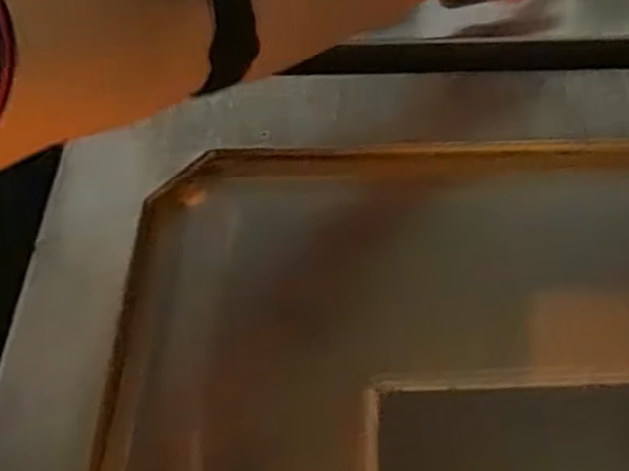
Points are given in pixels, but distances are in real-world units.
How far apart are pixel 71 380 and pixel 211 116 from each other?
215mm

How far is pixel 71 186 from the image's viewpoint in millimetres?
590

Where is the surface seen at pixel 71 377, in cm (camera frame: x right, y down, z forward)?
(-15.8, 9.0, 56.0)

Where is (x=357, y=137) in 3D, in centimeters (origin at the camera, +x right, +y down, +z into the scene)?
(3.7, -8.3, 61.4)

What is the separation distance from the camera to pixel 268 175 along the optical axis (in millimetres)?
645

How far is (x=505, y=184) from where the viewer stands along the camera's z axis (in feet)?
2.607

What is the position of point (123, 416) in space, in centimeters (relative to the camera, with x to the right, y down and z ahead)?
(-12.4, 11.8, 56.2)

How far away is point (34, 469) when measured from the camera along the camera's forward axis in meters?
0.534

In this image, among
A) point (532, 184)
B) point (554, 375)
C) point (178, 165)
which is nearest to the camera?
point (554, 375)

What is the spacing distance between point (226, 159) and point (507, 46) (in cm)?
25.4

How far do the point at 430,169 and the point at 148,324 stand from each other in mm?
246

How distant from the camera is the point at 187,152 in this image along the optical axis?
0.617 m

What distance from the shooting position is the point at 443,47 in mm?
619

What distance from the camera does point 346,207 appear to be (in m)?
0.842

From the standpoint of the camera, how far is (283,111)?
24.63 inches

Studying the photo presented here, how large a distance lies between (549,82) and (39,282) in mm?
420

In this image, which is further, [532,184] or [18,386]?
[532,184]

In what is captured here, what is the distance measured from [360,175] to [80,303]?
23.1cm

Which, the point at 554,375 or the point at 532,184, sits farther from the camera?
the point at 532,184

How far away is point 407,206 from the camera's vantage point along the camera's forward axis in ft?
2.707

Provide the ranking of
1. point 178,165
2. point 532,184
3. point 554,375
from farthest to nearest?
point 532,184
point 178,165
point 554,375

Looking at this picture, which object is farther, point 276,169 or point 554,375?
point 276,169

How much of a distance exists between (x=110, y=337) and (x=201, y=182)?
0.142m
